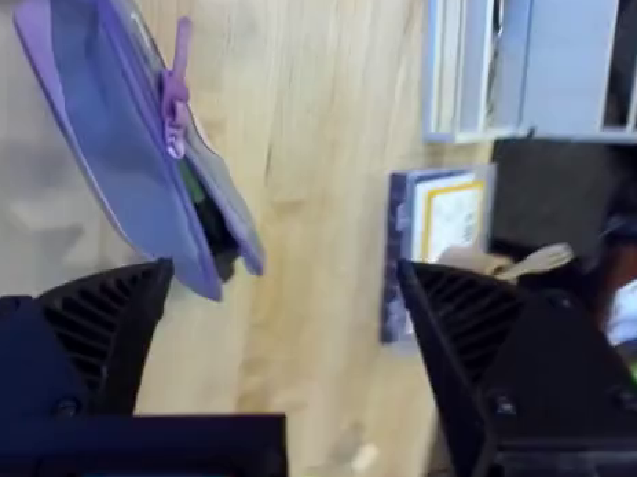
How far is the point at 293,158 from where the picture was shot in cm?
44.1

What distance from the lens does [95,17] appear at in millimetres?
247

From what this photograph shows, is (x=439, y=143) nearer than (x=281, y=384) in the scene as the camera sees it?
No

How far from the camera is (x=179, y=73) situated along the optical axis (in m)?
0.27

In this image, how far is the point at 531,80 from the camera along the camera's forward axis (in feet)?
1.79

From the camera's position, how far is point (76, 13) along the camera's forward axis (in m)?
0.25

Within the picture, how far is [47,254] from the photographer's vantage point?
331 millimetres

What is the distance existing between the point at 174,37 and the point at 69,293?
0.26 meters

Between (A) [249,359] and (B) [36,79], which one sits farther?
(A) [249,359]

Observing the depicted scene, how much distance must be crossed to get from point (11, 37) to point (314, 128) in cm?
24.2

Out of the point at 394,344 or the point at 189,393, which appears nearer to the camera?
the point at 189,393

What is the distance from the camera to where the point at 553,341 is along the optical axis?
132 mm

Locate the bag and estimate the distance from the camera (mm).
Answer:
[130, 142], 272 mm

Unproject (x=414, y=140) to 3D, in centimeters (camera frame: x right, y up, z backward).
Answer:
(9.9, 10.2, -53.2)

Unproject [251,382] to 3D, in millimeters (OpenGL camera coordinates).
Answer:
(-63, -135, -468)

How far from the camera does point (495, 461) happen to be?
0.10 m

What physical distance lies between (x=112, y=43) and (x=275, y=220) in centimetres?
22.2

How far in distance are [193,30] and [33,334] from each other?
0.29m
